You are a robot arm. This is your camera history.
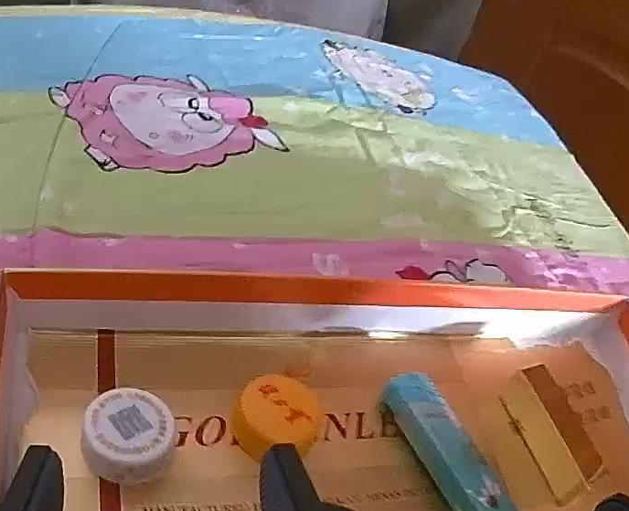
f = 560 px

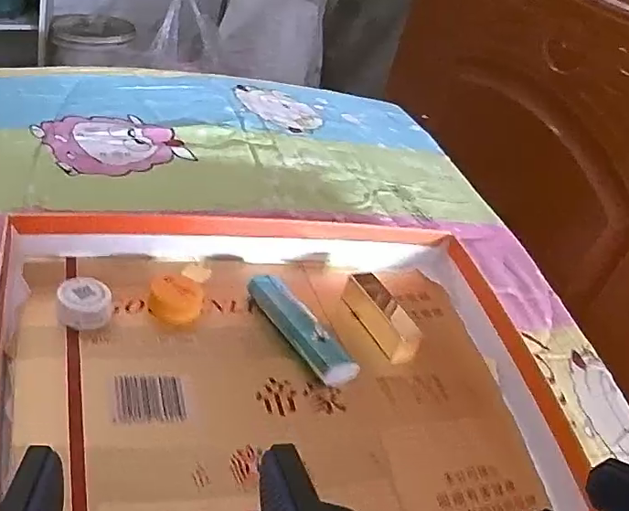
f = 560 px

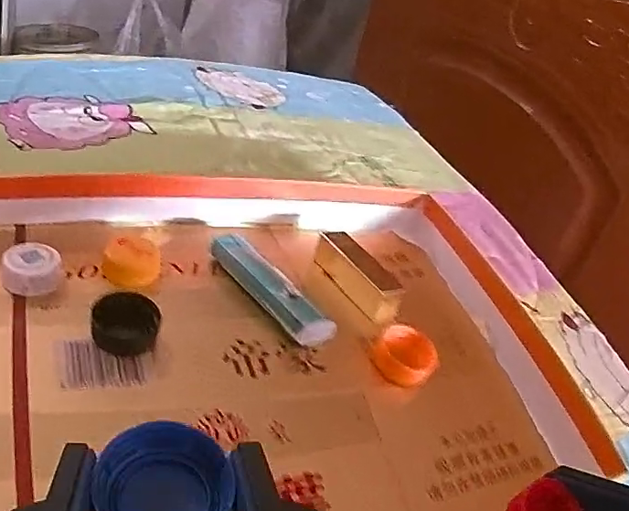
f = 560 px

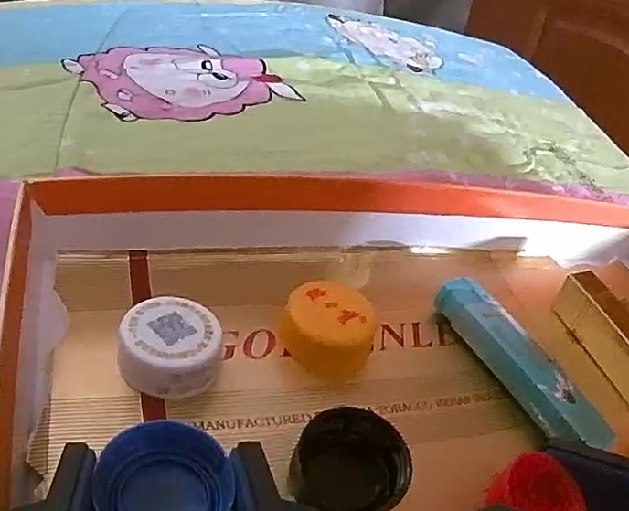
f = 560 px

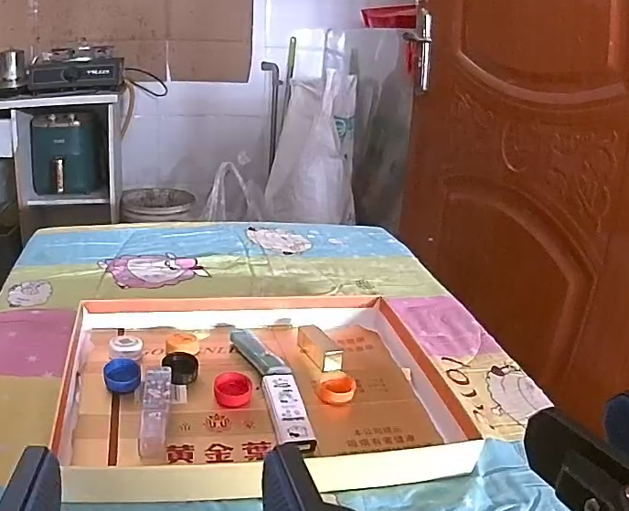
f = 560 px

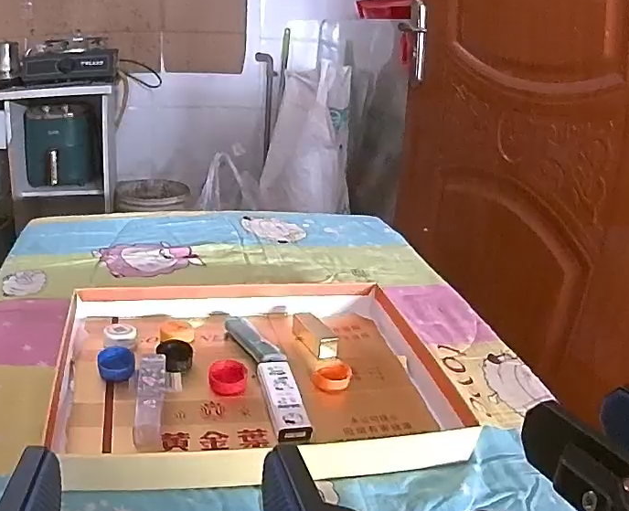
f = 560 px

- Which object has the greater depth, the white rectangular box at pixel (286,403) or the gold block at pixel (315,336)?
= gold block
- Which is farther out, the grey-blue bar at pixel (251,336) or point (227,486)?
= grey-blue bar at pixel (251,336)
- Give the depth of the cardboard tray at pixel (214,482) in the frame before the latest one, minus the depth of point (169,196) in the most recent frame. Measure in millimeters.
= -1722
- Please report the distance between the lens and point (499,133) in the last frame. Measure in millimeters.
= 960
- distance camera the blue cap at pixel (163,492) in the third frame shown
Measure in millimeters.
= 107
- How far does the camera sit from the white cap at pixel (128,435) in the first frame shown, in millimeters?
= 156
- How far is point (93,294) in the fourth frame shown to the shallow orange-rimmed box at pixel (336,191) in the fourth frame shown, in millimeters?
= 90
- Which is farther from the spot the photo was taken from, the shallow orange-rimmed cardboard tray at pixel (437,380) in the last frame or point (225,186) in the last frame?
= point (225,186) in the last frame
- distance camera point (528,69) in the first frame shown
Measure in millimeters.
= 835
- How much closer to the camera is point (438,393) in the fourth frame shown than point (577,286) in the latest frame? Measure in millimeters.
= 610
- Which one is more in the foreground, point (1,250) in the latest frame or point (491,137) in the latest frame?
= point (491,137) in the latest frame
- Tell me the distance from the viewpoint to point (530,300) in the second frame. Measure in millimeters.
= 440
